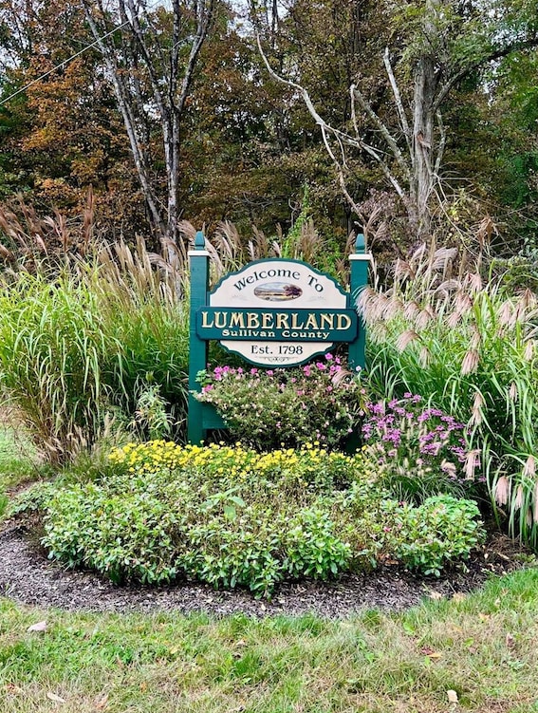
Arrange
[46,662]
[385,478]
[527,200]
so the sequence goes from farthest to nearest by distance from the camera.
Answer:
[527,200], [385,478], [46,662]

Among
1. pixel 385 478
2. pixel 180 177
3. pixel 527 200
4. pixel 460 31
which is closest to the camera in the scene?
pixel 385 478

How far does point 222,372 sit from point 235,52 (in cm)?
1006

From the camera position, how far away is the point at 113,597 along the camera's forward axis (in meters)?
2.56

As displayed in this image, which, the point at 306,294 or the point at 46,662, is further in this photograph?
the point at 306,294

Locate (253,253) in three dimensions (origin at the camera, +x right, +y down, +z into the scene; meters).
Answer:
(-0.14, -0.96, 5.17)

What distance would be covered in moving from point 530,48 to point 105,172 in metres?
8.18

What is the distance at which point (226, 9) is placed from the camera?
11344 mm

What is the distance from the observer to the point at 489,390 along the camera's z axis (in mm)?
3448

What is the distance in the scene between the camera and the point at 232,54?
38.3 ft

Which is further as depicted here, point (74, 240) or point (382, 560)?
point (74, 240)

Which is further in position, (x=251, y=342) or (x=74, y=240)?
(x=74, y=240)

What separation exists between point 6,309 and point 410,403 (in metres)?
3.04

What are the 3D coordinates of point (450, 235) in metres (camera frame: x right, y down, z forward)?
(2.12, -1.41, 6.48)

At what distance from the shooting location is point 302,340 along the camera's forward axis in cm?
422

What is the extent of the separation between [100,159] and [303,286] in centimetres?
895

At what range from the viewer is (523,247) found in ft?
26.0

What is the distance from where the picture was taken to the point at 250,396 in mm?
3933

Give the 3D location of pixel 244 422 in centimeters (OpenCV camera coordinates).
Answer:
(-17, 46, 387)

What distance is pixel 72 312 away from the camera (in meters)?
4.10

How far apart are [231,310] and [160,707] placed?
9.32ft

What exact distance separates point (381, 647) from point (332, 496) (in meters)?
1.23

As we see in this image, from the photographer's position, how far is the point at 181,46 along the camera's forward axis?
11.7m
